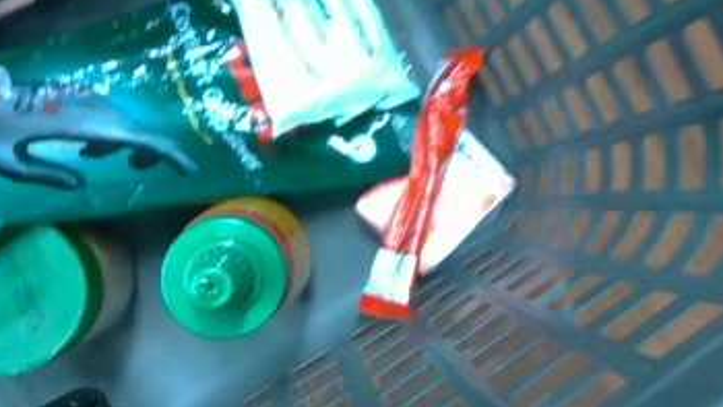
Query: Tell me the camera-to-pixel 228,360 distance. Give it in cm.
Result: 37.3 cm.
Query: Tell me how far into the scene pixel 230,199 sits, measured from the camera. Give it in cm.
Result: 32.0 cm.
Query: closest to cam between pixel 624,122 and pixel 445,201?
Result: Pixel 624,122.
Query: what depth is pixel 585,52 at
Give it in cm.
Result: 27.4 cm.
